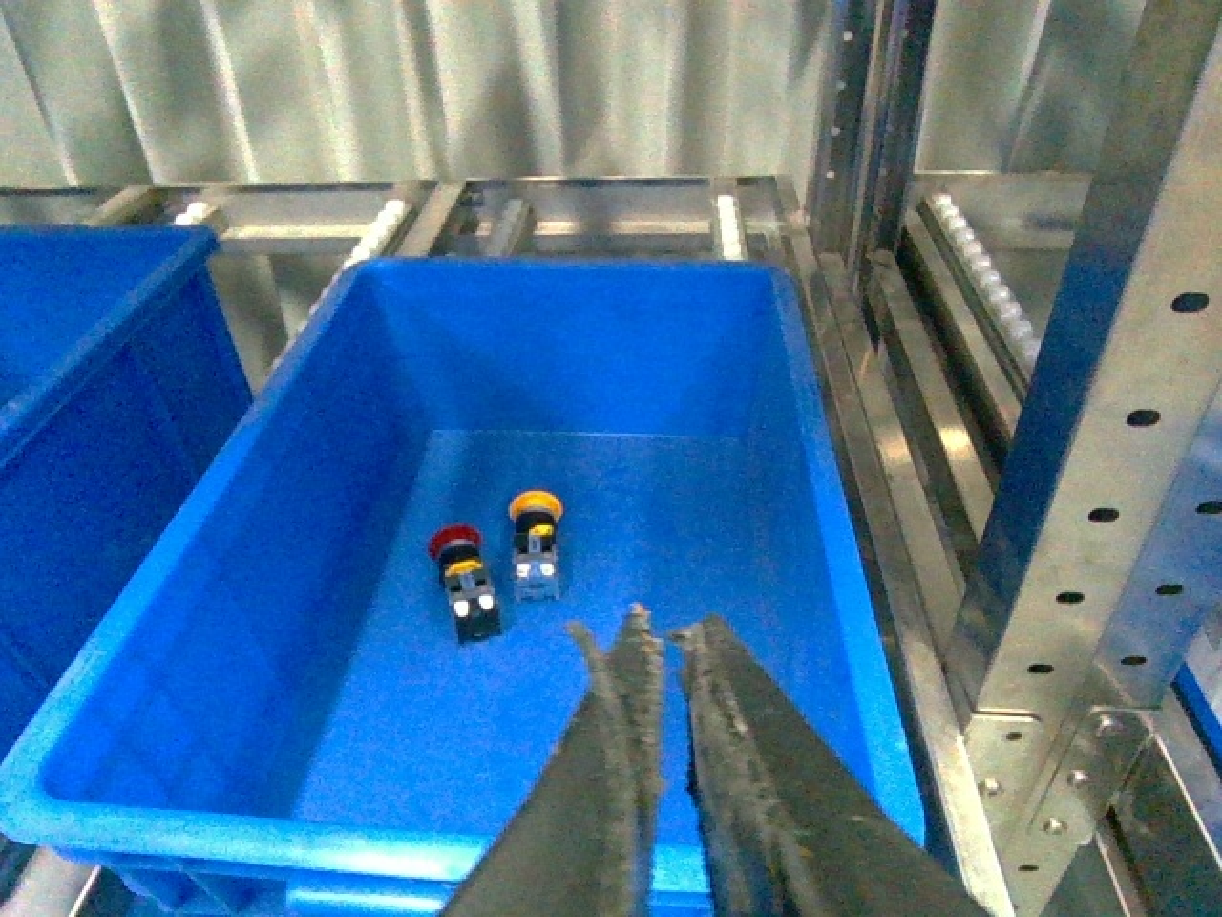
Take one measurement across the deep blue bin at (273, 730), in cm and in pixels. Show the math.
True span ≈ 34.8 cm
Opposite edges: (95, 632), (849, 521)
Span in the image = √((849 - 95)² + (632 - 521)²) = 762 px
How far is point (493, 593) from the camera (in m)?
0.52
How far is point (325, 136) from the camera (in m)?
1.12
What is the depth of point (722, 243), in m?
0.96
